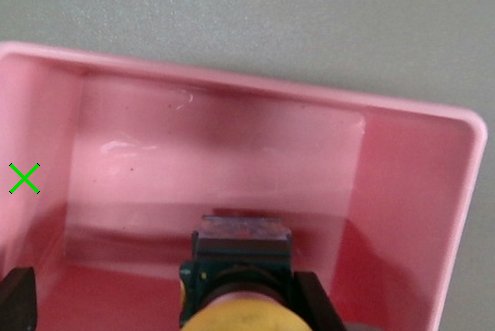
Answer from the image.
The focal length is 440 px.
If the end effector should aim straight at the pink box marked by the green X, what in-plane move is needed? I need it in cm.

left: 4.8 / up: 4.2

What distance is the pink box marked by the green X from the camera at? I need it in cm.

15.0

